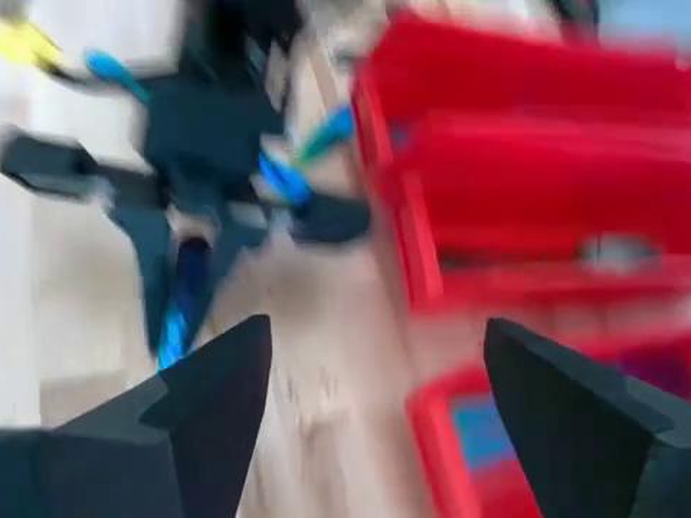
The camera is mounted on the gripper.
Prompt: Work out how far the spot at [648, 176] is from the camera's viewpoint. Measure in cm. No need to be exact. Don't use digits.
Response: Thirty-five centimetres.

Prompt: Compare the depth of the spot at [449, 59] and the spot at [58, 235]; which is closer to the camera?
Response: The spot at [58, 235].

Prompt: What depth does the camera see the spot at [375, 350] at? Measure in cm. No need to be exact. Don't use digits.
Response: Thirty-one centimetres.

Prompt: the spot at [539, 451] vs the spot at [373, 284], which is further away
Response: The spot at [373, 284].

